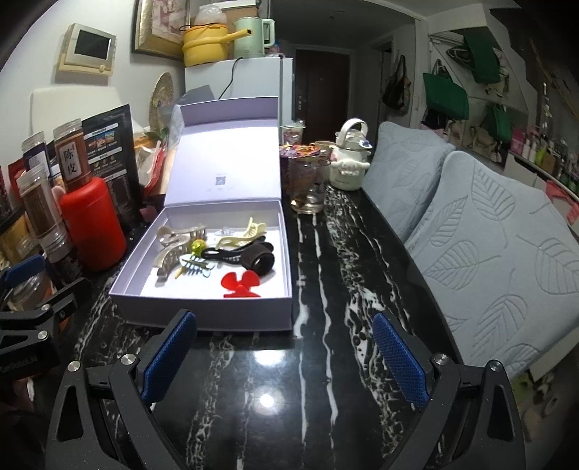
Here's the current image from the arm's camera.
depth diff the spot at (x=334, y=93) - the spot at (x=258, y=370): 110.2 inches.
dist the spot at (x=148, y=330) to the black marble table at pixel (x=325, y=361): 8.6 inches.
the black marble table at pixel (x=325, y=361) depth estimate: 8.5 inches.
